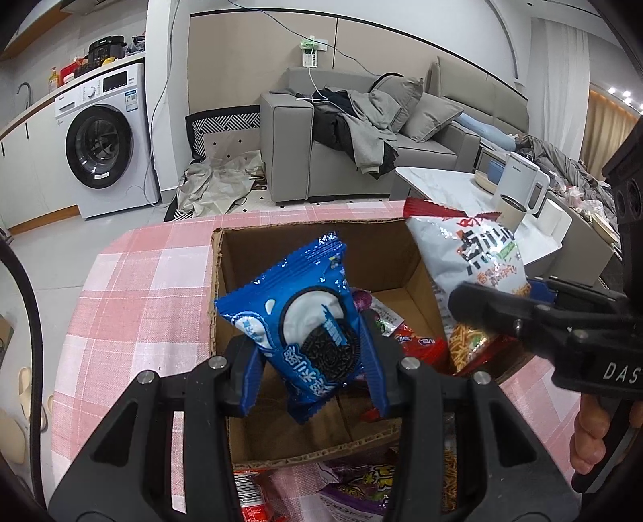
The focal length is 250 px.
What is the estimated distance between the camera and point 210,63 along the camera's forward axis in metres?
1.220

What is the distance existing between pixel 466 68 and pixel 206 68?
2249 millimetres

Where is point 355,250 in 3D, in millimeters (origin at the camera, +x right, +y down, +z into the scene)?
(35, -1, 212)

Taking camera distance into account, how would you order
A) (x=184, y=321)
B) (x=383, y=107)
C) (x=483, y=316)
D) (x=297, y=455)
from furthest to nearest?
(x=383, y=107) > (x=184, y=321) > (x=297, y=455) > (x=483, y=316)

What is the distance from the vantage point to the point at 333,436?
5.98 inches

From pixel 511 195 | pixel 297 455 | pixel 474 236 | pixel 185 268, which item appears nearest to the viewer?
pixel 474 236

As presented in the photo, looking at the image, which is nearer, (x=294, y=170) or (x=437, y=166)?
(x=294, y=170)

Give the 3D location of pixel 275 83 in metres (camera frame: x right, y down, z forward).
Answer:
(-0.274, -1.190, 1.450)

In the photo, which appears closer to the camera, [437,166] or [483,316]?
[483,316]

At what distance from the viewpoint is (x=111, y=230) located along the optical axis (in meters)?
1.033

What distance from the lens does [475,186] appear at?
89.3 centimetres

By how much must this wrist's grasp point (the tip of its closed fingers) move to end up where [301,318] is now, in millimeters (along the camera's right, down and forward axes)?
(-5, -7, -32)

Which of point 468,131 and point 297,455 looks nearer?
point 297,455

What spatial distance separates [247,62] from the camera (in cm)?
129.3

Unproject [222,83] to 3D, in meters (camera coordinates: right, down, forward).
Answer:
(-0.637, -1.174, 1.349)

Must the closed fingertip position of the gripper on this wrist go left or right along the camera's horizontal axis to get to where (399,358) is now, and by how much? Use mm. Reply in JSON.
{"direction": "right", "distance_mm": 33}

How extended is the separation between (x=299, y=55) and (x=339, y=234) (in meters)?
1.788

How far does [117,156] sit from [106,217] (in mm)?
434

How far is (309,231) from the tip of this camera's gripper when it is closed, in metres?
0.079

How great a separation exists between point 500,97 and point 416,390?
3.203 metres

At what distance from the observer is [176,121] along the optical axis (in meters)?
1.129

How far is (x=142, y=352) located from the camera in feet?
0.626

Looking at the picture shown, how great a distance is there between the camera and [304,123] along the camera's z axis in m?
0.998

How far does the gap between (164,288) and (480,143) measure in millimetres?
1932

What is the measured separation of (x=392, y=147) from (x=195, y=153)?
135.7cm

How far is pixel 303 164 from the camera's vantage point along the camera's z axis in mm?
1152

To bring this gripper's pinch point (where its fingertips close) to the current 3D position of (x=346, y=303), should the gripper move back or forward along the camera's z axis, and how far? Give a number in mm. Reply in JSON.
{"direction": "back", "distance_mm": 21}
